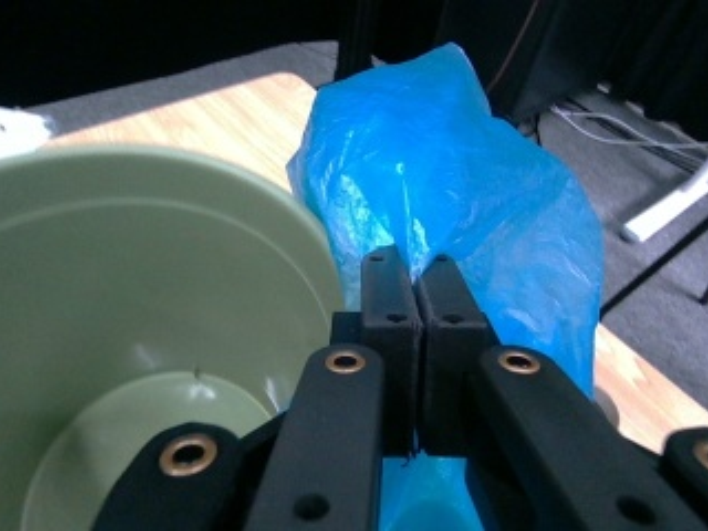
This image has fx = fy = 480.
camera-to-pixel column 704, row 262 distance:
56.4 inches
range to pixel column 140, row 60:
52.3 inches
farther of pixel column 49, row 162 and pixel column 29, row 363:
Pixel column 29, row 363
